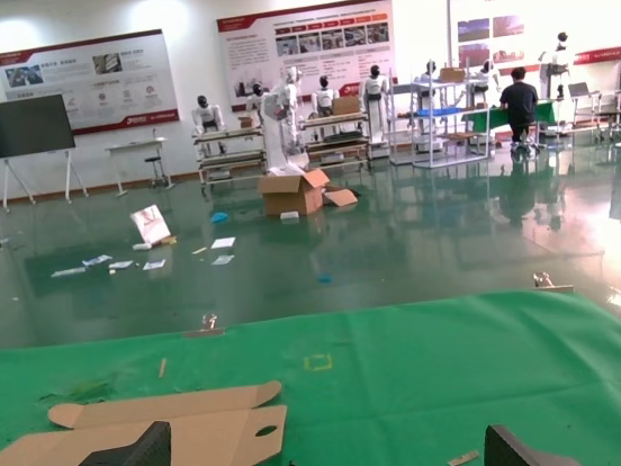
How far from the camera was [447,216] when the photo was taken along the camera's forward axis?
422.5cm

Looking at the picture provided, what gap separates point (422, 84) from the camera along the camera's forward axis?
20.402 ft

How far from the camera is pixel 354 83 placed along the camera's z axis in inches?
260.17

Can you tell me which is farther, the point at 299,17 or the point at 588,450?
the point at 299,17

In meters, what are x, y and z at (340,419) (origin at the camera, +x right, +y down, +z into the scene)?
(0.035, 0.217, 0.508)

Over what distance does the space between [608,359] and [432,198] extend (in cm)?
452.2

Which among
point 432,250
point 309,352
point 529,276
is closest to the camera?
point 309,352

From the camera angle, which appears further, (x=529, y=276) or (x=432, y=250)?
(x=432, y=250)

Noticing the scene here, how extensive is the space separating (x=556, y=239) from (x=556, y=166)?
2.902 metres

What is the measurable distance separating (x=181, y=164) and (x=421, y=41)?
400.4 centimetres

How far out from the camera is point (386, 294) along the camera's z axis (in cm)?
275.9

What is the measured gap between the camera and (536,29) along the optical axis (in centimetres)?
609.7

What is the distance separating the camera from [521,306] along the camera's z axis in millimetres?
709

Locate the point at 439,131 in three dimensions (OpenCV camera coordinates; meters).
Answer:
(1.961, -1.549, 6.791)

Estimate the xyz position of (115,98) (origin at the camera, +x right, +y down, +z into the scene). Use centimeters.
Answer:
(-276.2, -190.2, 620.4)

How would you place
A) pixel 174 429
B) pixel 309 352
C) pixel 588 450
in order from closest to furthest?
pixel 588 450 → pixel 174 429 → pixel 309 352

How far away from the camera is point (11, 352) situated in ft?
2.512

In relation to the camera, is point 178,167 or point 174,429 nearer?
point 174,429

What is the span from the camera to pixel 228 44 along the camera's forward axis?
20.527 feet

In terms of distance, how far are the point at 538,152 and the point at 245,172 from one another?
438.5 cm

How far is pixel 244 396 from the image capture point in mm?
566

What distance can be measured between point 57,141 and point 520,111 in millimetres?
6438

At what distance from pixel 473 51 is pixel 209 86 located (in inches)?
148.38
